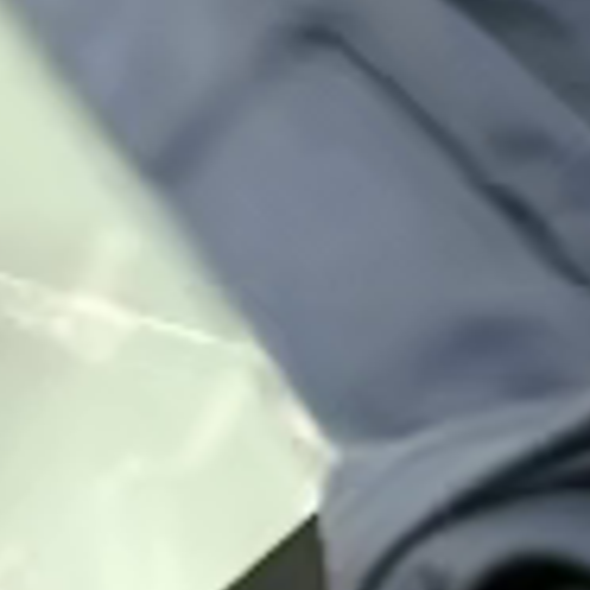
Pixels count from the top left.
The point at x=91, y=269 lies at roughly 51.9 cm from the camera.
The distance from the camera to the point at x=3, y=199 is 53.8 cm.
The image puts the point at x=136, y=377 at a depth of 51.3 cm.
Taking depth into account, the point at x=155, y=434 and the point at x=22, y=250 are 8.7 cm apart.
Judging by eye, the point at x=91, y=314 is 52.1 cm from the camera.
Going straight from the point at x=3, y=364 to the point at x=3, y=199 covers 6.2 cm.
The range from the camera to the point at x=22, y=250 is 53.7 cm.
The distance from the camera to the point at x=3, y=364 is 54.6 cm.
